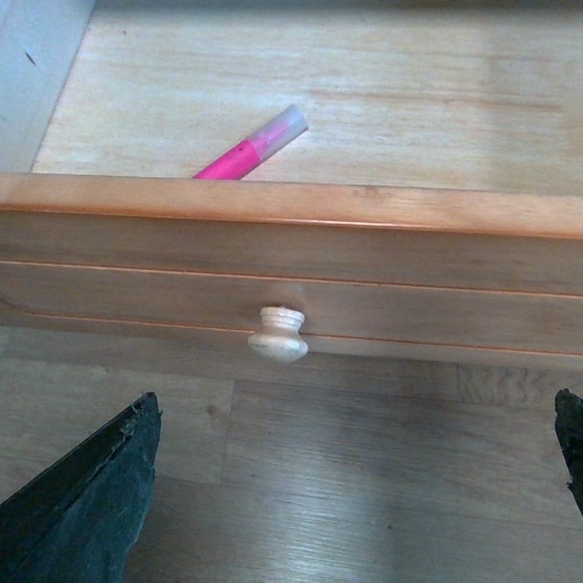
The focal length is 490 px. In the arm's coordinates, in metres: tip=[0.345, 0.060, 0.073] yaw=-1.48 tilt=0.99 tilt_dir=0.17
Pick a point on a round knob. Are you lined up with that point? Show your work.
Round knob: at (279, 335)
Going straight down, the gripper lands at: (360, 507)
Error right in the image: about -0.028 m
Error up in the image: about 0.047 m
Image right, in the arm's axes = (cos(yaw), sin(yaw)) = (cos(-1.48), sin(-1.48)) = (0.091, -0.996)
Image up, in the arm's axes = (-sin(yaw), cos(yaw)) = (0.996, 0.091)
Move = error right * image right + error up * image up = -0.028 * (0.091, -0.996) + 0.047 * (0.996, 0.091) = (0.044, 0.032) m
Target = tip + move = (0.345, 0.060) + (0.044, 0.032) = (0.389, 0.092) m
Distance to move = sqrt(0.044^2 + 0.032^2) = 0.054 m
Lined up (within 0.02 m)? 0.054 >= 0.02, so no
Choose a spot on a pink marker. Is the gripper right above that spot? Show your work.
Pink marker: at (245, 151)
Going straight down, the gripper lands at: (360, 507)
Error right in the image: about -0.055 m
Error up in the image: about 0.164 m
Image right, in the arm's axes = (cos(yaw), sin(yaw)) = (cos(-1.48), sin(-1.48)) = (0.091, -0.996)
Image up, in the arm's axes = (-sin(yaw), cos(yaw)) = (0.996, 0.091)
Move = error right * image right + error up * image up = -0.055 * (0.091, -0.996) + 0.164 * (0.996, 0.091) = (0.158, 0.070) m
Target = tip + move = (0.345, 0.060) + (0.158, 0.070) = (0.503, 0.130) m
Distance to move = sqrt(0.158^2 + 0.070^2) = 0.173 m
Lined up (within 0.02 m)? 0.173 >= 0.02, so no
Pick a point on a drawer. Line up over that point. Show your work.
Drawer: at (467, 215)
Going straight down, the gripper lands at: (360, 507)
Error right in the image: about 0.033 m
Error up in the image: about 0.053 m
Image right, in the arm's axes = (cos(yaw), sin(yaw)) = (cos(-1.48), sin(-1.48)) = (0.091, -0.996)
Image up, in the arm's axes = (-sin(yaw), cos(yaw)) = (0.996, 0.091)
Move = error right * image right + error up * image up = 0.033 * (0.091, -0.996) + 0.053 * (0.996, 0.091) = (0.056, -0.028) m
Target = tip + move = (0.345, 0.060) + (0.056, -0.028) = (0.401, 0.032) m
Distance to move = sqrt(0.056^2 + (-0.028)^2) = 0.063 m
Lined up before moving (within 0.02 m)? 0.063 >= 0.02, so no
